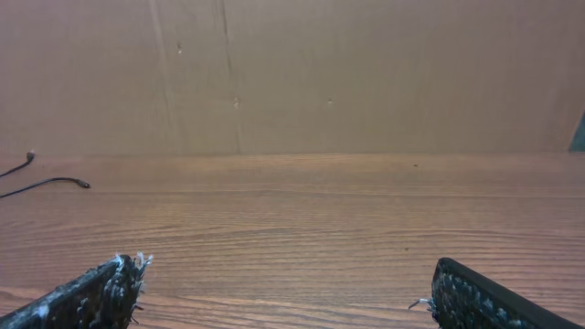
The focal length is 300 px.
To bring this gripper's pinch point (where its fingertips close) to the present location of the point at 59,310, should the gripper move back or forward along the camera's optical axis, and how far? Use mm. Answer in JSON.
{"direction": "back", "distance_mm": 32}

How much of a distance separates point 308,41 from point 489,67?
0.335m

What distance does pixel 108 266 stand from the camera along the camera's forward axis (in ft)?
0.263

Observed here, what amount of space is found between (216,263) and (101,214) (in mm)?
242

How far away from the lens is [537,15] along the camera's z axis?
19.56 inches

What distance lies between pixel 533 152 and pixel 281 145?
0.511 m

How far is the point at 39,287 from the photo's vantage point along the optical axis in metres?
0.337

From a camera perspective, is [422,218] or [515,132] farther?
[515,132]

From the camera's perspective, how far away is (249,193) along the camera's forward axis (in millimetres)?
503

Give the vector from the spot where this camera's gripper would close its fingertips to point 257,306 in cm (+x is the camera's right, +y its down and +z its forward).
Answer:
(-3.3, 11.1, 20.5)

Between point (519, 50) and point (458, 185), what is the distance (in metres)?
0.270

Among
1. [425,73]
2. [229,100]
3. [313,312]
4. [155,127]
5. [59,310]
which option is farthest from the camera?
[155,127]

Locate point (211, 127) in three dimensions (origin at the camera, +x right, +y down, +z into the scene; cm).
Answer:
(-16.9, -7.7, 64.2)

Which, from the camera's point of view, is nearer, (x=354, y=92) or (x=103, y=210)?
(x=103, y=210)

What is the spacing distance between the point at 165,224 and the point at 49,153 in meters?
0.503

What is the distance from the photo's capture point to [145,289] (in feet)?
1.074

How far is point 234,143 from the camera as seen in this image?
2.136 feet

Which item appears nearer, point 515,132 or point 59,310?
point 59,310

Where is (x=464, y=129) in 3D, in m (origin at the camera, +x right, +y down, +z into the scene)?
(0.350, -0.068, 0.590)

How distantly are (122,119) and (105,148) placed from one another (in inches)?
3.66

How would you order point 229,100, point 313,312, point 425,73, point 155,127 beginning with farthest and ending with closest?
point 155,127
point 229,100
point 425,73
point 313,312

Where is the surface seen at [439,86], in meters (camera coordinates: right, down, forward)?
(0.285, -0.147, 0.562)

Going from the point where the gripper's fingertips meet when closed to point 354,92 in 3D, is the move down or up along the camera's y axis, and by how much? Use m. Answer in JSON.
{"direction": "up", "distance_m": 0.173}

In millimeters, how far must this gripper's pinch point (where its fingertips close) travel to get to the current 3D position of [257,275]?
262

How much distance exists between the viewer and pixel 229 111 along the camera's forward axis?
24.55 inches

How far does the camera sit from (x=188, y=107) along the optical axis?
62.9cm

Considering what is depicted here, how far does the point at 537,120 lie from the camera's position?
1.868ft
